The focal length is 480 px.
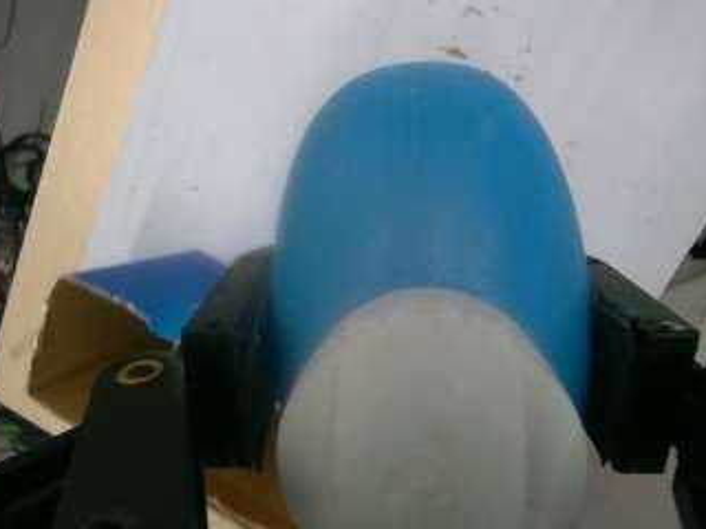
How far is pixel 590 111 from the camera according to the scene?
37.2cm

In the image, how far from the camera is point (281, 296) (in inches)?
3.28

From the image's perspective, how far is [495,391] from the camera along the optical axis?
56 mm

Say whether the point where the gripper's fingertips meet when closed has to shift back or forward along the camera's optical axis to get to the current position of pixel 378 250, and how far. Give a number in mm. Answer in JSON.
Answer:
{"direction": "back", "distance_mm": 41}

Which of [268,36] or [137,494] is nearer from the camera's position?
[137,494]

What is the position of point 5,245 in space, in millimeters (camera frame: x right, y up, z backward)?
(-985, 53, -1378)

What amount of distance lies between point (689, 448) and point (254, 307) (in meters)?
0.070

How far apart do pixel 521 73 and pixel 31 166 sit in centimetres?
137.7

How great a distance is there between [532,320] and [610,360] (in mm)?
16

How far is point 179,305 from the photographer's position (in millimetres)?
348

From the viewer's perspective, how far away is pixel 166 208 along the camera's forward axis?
474mm

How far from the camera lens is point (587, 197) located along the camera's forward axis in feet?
1.255

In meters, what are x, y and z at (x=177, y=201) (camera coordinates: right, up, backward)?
(-0.170, 0.061, -0.470)

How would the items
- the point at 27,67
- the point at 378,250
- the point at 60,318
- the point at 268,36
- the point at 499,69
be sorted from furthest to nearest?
the point at 27,67 → the point at 268,36 → the point at 499,69 → the point at 60,318 → the point at 378,250

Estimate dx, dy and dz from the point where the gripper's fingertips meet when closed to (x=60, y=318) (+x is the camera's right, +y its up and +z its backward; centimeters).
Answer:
(-22.1, -3.1, -23.3)

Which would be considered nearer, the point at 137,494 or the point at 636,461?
the point at 137,494

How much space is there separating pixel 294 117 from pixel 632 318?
15.59 inches

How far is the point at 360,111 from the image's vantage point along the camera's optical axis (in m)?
0.083

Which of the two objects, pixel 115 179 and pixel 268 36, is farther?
pixel 115 179

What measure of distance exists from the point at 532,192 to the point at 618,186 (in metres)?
0.355

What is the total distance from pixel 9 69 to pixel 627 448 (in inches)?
64.84

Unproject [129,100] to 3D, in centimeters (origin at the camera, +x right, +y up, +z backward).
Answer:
(-21.8, 16.0, -47.1)

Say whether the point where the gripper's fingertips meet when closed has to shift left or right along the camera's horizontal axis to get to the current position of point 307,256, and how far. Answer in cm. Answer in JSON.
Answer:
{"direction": "left", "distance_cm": 2.0}

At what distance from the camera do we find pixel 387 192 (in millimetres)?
76

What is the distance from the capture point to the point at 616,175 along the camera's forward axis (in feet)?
1.231

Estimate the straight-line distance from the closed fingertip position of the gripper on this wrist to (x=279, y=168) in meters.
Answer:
0.349

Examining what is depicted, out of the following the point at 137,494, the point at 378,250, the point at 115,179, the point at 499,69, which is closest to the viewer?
the point at 137,494
